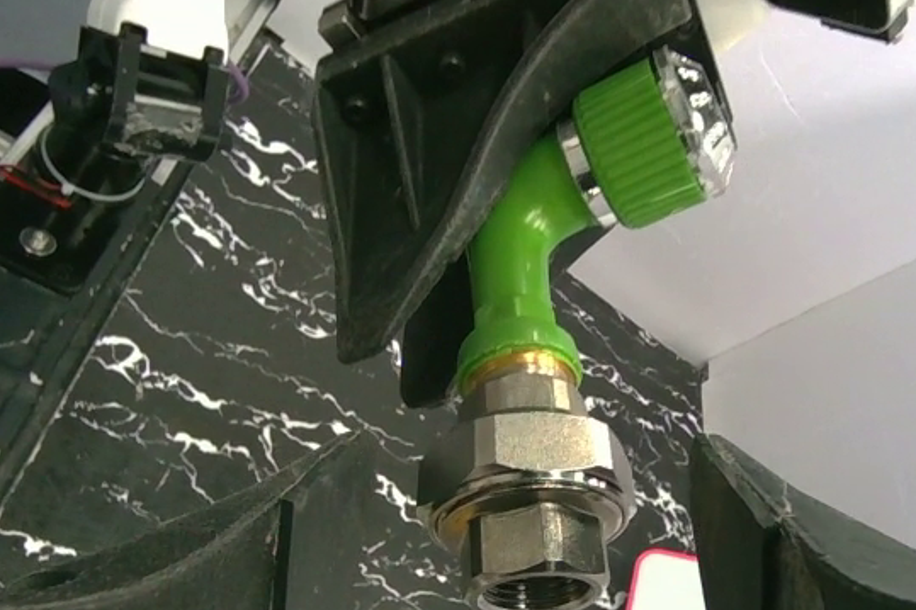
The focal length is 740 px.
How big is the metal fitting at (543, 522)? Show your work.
True size ≈ 4.6 cm
Endpoints: (471, 393), (588, 602)
Apparent size = √((588 − 471)² + (602 − 393)²) = 240 px
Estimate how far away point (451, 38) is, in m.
0.184
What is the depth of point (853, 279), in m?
0.974
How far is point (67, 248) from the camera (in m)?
0.487
